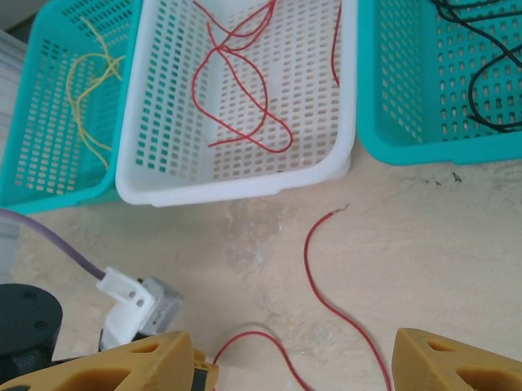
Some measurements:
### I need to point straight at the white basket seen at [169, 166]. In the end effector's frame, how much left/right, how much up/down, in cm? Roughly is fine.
15 cm to the left, 6 cm down

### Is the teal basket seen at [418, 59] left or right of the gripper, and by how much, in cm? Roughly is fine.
12 cm to the right

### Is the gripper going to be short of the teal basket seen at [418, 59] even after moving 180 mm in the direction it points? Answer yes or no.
Yes

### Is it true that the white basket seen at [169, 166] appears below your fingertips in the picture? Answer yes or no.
No

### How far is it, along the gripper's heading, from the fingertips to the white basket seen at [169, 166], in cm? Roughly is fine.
About 33 cm

